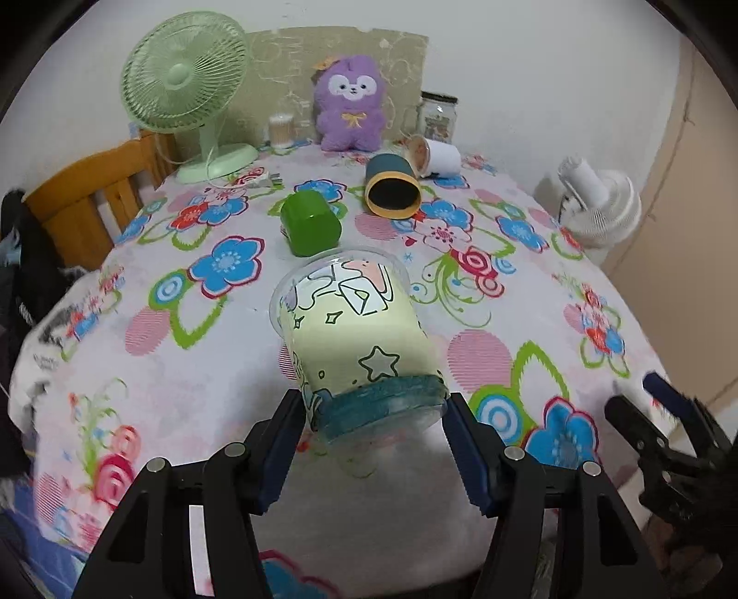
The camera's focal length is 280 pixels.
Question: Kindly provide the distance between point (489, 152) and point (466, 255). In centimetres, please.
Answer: 55.3 centimetres

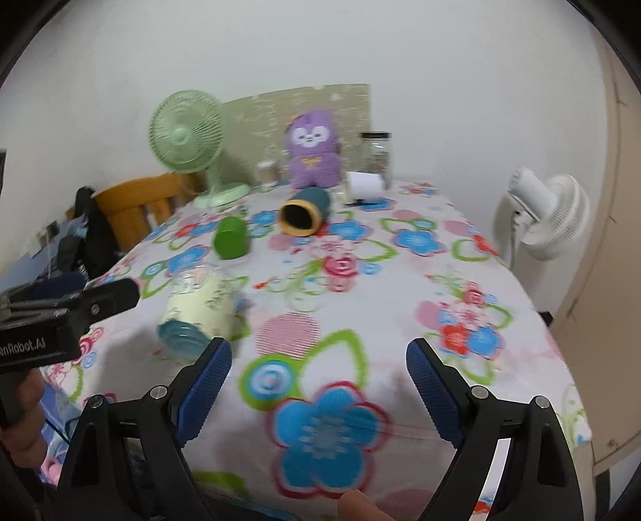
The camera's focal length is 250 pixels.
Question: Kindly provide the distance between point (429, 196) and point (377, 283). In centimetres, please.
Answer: 35.0 centimetres

